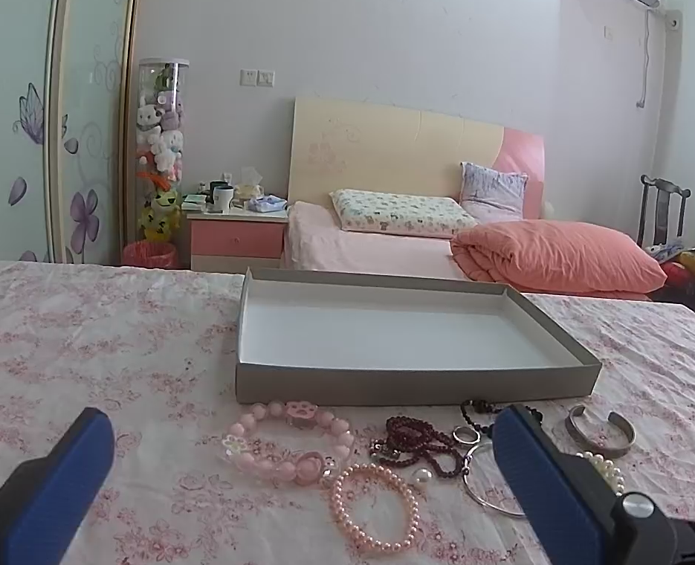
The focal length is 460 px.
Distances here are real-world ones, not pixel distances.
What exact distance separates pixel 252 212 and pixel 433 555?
197.7 centimetres

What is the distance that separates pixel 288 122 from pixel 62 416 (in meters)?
2.193

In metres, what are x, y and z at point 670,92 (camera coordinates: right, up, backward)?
(2.387, 1.363, -2.501)

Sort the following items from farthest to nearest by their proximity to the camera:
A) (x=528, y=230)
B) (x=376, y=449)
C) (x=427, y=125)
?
(x=427, y=125) → (x=528, y=230) → (x=376, y=449)

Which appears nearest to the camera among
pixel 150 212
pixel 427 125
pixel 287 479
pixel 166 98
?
pixel 287 479

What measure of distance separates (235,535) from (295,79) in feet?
7.575

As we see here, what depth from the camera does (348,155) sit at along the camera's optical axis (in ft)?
7.524

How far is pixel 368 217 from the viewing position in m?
1.970

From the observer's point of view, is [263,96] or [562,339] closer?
[562,339]

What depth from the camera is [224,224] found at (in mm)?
2025

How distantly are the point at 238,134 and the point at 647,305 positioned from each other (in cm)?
205.2

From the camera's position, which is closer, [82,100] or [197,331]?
[197,331]

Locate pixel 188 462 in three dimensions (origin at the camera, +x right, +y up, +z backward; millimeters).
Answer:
(-97, -112, -256)

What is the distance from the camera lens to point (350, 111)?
223.1cm

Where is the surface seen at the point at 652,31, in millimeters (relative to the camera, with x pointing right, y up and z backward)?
(2270, 1800, -2398)

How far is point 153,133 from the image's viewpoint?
6.390 ft

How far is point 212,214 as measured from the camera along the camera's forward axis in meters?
2.012

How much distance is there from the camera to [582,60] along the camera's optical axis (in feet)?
7.887

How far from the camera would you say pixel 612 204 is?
278.3cm

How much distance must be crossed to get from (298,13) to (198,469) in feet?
7.737

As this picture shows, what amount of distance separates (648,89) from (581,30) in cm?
72.9

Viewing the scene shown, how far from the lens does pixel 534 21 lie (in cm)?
227.3
